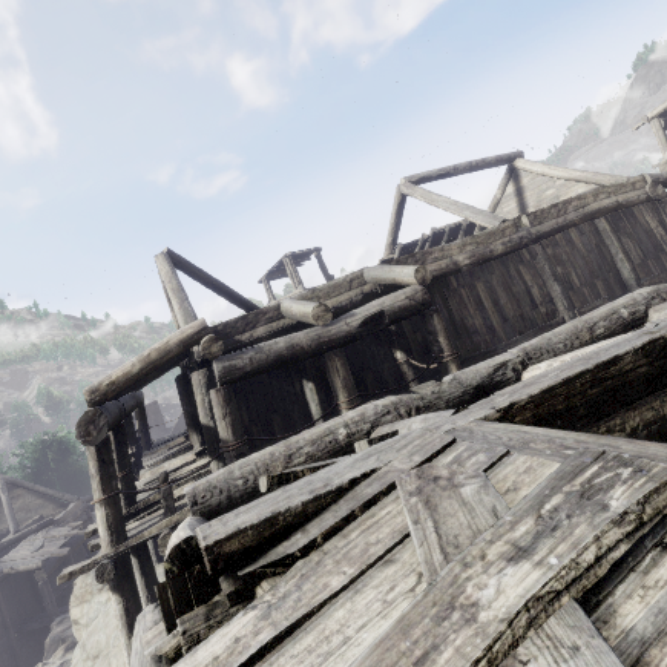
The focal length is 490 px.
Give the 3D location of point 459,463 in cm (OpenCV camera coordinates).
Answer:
(74, 77, 316)

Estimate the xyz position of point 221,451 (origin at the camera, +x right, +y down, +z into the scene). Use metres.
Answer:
(-2.03, 2.07, 8.79)

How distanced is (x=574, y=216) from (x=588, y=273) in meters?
1.63

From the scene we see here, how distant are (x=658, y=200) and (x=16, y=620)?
3064 cm

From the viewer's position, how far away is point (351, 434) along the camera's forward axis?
18.8 ft

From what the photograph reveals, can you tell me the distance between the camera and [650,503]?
2006 mm

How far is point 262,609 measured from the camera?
2.77m

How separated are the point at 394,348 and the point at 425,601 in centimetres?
1023

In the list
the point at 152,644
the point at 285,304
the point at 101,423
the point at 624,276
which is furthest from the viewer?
the point at 624,276

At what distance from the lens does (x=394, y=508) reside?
307cm

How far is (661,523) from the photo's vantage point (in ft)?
6.66

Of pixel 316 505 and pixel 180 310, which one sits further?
pixel 180 310

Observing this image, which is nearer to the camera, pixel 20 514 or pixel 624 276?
pixel 624 276

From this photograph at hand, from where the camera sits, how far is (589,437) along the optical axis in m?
2.91

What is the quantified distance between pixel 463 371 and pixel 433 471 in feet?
11.4

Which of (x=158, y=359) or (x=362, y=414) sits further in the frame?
(x=158, y=359)

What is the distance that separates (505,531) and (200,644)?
5.81 ft

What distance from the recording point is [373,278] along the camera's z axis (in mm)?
11773

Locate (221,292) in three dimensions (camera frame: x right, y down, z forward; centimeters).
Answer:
(-400, -148, 1691)

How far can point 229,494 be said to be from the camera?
17.0 feet

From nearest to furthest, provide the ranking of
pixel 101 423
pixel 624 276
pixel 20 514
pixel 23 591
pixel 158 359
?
pixel 101 423
pixel 158 359
pixel 624 276
pixel 23 591
pixel 20 514

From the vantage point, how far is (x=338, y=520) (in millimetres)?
3175

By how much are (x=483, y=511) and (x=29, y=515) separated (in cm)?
3639
